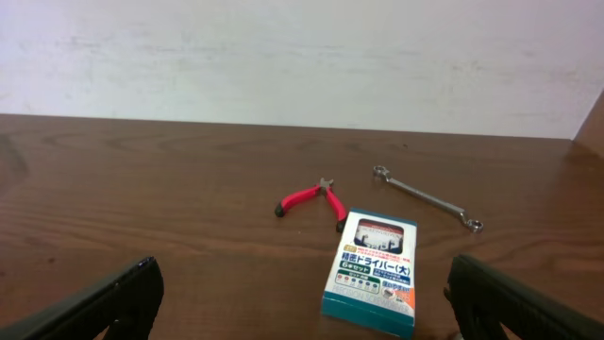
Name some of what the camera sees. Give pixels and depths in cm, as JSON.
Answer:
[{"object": "box", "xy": [372, 269], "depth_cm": 28.4}, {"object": "plain white wall", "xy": [302, 57], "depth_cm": 54.6}]

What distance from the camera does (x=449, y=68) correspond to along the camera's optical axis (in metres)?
0.551

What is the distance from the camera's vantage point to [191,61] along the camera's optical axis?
555 millimetres

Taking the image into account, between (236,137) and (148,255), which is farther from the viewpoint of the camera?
(236,137)

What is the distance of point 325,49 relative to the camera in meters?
0.539

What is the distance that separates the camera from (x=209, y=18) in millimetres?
516

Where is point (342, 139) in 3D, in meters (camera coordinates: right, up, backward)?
(0.080, 0.055, -0.576)

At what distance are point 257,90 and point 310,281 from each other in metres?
0.393

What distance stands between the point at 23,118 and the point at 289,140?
0.537m

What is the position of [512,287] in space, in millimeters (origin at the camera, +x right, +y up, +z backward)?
(49, -27, -70)

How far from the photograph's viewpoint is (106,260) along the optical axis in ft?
1.016

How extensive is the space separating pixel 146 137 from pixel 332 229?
38.8 centimetres

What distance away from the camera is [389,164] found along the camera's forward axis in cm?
50.1

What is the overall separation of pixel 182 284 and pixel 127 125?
42.4 centimetres

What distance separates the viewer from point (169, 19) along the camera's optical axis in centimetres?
51.8

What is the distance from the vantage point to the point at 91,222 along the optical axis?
357mm

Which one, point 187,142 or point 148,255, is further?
point 187,142

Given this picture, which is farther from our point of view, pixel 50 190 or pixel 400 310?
pixel 50 190
